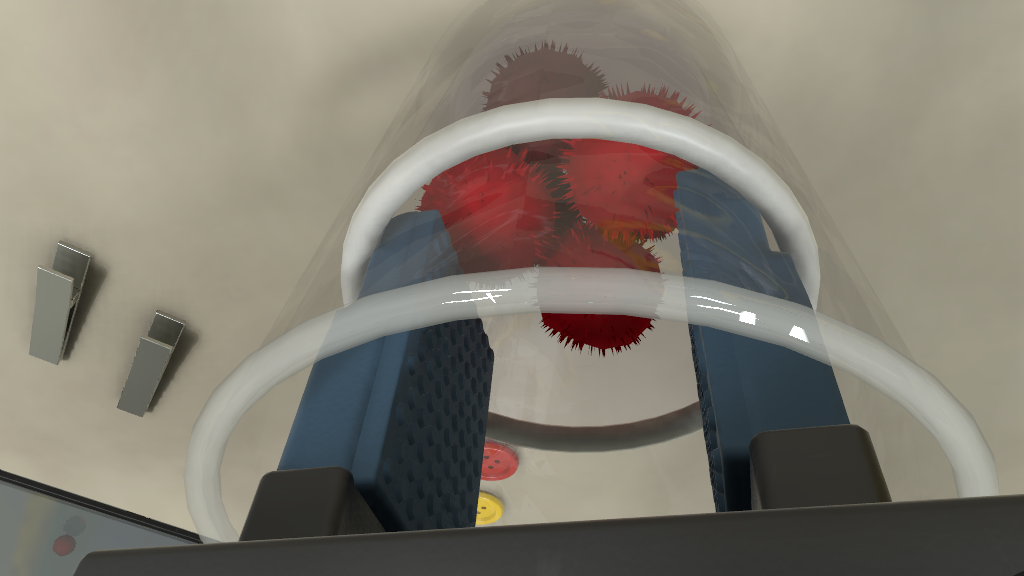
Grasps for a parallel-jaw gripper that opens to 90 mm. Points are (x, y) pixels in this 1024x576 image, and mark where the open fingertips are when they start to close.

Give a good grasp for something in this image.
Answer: [[1, 286], [112, 331]]

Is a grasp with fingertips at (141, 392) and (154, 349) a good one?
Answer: No

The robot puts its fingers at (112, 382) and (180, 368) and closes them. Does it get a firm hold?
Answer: No

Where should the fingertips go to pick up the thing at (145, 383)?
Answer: [[98, 349], [198, 387]]

